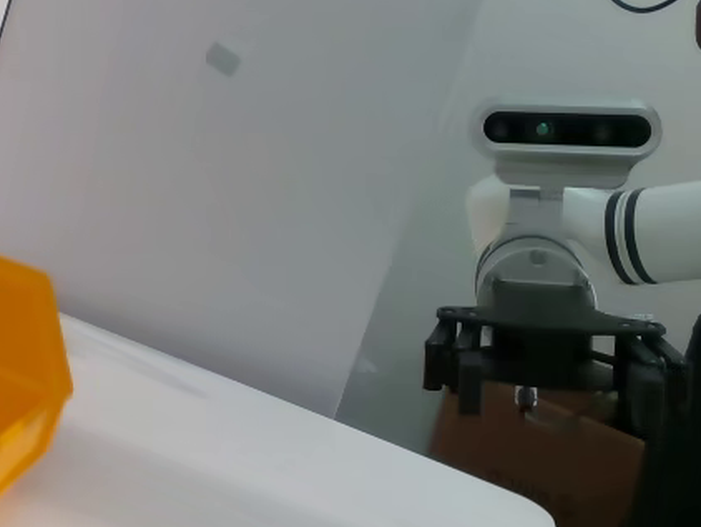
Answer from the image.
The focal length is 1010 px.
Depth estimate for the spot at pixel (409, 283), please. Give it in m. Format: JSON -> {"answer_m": 2.775}
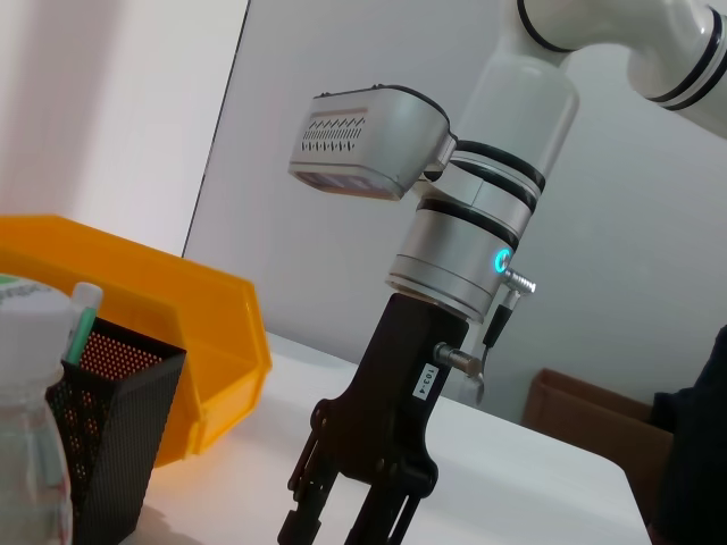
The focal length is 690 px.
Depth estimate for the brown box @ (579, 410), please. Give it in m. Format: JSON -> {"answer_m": 2.401}
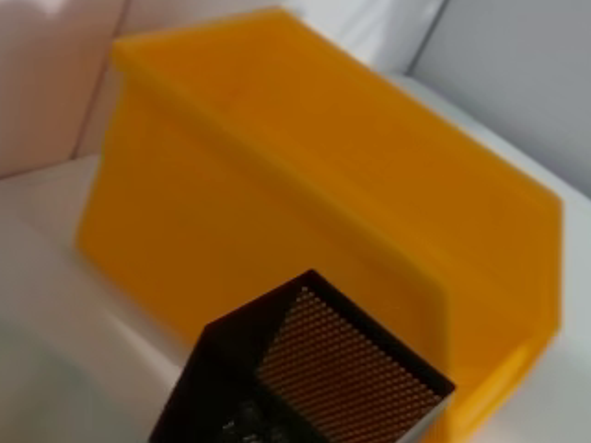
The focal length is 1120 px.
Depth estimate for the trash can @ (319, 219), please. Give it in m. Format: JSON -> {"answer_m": 0.463}
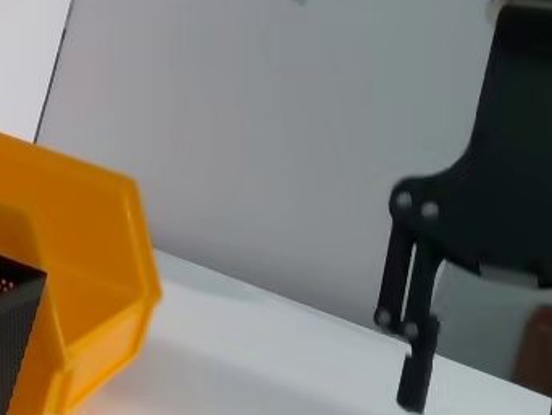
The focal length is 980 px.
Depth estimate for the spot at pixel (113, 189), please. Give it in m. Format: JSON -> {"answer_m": 0.548}
